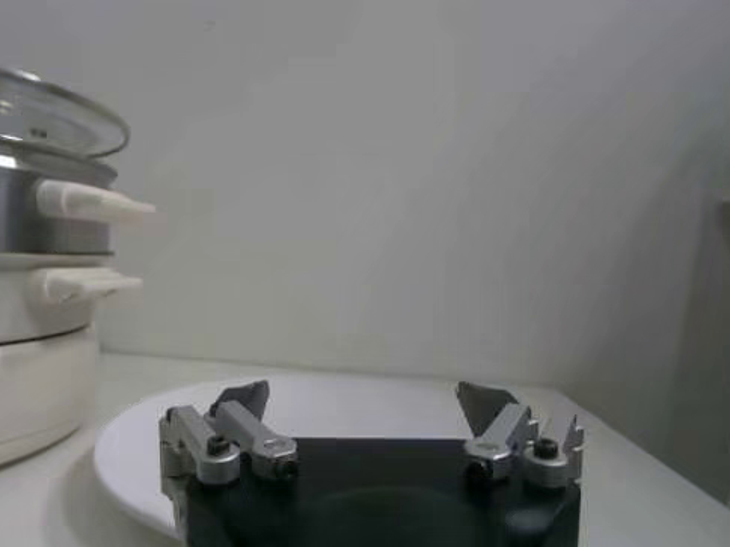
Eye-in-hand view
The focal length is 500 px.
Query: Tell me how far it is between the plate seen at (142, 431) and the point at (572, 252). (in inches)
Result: about 23.4 in
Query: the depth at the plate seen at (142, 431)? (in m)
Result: about 0.350 m
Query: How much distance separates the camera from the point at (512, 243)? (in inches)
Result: about 27.7 in
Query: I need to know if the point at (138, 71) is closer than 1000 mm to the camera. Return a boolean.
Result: true
